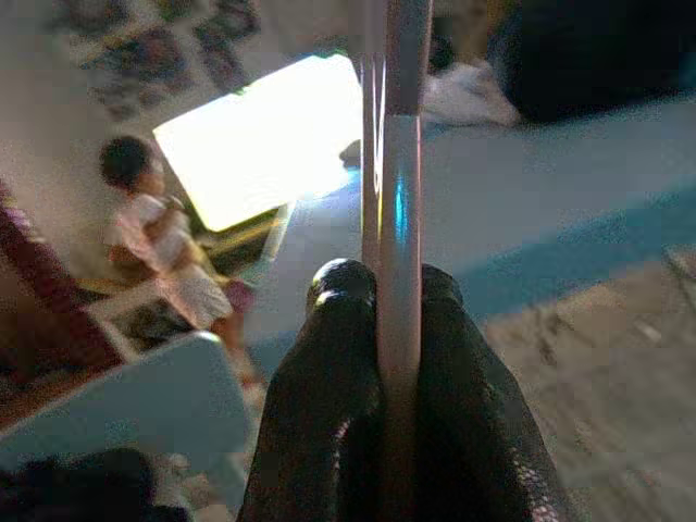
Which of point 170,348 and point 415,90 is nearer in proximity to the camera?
point 415,90

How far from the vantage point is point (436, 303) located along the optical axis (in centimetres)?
7.5

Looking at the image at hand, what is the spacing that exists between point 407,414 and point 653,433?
108.8cm

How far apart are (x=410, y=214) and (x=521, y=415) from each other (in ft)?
0.11

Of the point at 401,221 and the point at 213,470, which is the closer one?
the point at 401,221

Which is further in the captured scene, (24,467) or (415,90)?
(24,467)

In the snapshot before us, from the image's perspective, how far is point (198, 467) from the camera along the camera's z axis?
23.22 inches

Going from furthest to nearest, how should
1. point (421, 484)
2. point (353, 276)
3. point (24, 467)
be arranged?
1. point (24, 467)
2. point (353, 276)
3. point (421, 484)

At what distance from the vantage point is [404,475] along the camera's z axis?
0.06m

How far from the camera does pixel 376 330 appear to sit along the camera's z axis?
6.7 cm

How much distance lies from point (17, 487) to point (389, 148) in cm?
58.9

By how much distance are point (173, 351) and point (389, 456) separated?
0.56 meters

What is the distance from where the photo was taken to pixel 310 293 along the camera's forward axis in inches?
3.31

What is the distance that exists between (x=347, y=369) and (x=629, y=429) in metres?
1.10

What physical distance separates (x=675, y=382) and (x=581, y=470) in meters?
0.31

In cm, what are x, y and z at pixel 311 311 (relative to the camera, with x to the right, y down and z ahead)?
(-0.7, 0.9, 7.6)

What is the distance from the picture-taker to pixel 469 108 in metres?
0.59

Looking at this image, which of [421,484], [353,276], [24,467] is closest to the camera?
[421,484]

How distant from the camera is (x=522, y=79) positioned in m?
0.44

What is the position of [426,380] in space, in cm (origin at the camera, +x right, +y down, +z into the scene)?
(1.0, 1.7, 6.2)

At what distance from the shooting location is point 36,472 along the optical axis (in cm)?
48.9

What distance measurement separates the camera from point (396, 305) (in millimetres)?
66

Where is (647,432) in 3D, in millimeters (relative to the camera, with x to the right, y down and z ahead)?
(609, 355, 904)
